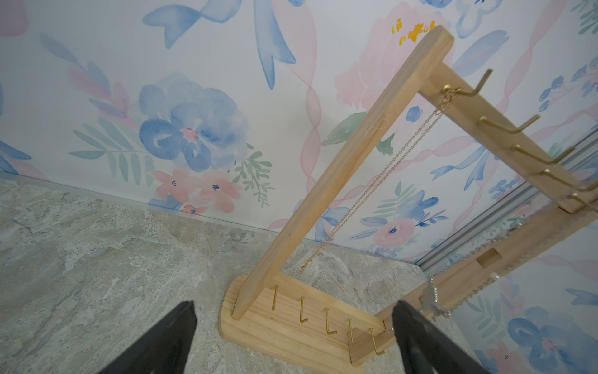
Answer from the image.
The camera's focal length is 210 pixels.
fingertip plane to the hook seen at x=447, y=87 (centimetres)	10.4
the hook seen at x=447, y=87 left-right relation to gripper	right
wrist image vertical delta from the gripper's centerline to the hook seen at x=447, y=87 (centimetres; count down as positive)	-8.2
